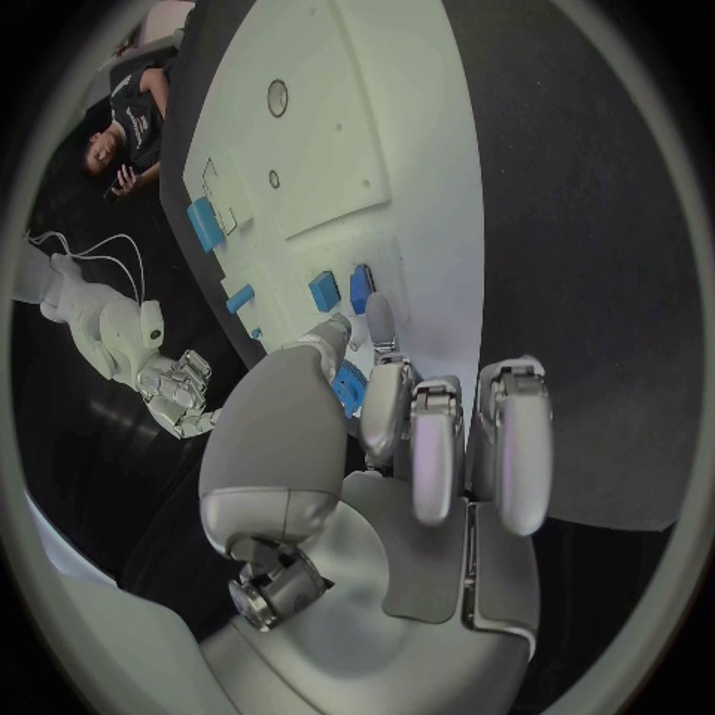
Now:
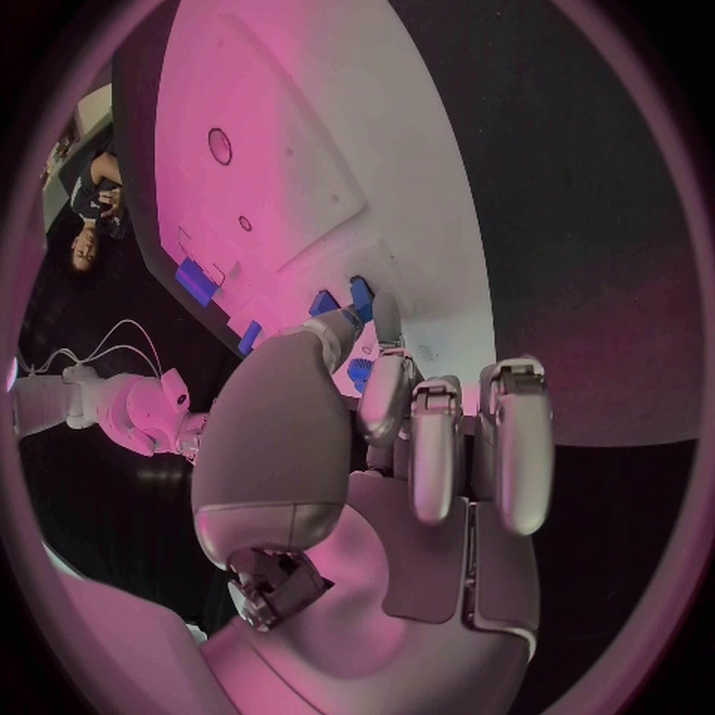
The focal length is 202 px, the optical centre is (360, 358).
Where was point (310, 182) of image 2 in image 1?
[348, 161]
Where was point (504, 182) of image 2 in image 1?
[514, 222]
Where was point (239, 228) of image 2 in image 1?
[266, 183]
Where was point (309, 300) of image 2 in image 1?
[310, 277]
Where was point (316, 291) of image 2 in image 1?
[320, 270]
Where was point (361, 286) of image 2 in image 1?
[363, 277]
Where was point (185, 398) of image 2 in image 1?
[159, 335]
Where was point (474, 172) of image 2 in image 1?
[490, 204]
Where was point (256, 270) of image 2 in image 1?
[268, 232]
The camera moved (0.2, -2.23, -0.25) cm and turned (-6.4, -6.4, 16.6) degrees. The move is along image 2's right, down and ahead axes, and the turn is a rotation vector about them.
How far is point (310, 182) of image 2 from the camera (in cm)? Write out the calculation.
In image 1: (348, 161)
Lens distortion: too large to triangulate
Estimated depth ≈ 8.8 cm
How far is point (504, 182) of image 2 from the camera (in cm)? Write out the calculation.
In image 1: (514, 222)
Lens distortion: too large to triangulate
Estimated depth ≈ 6.4 cm
